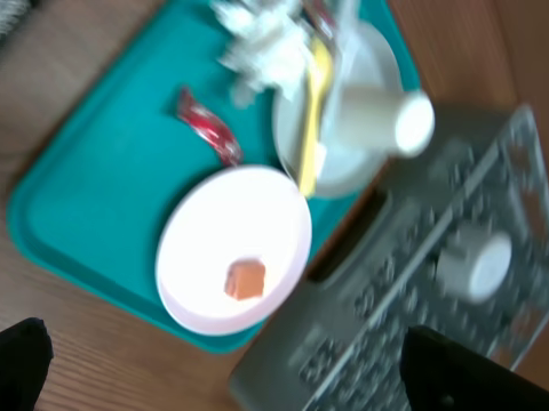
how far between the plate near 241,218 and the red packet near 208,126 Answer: ~4.3 inches
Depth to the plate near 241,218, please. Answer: About 15.6 inches from the camera.
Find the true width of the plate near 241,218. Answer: Close to 7.3 inches.
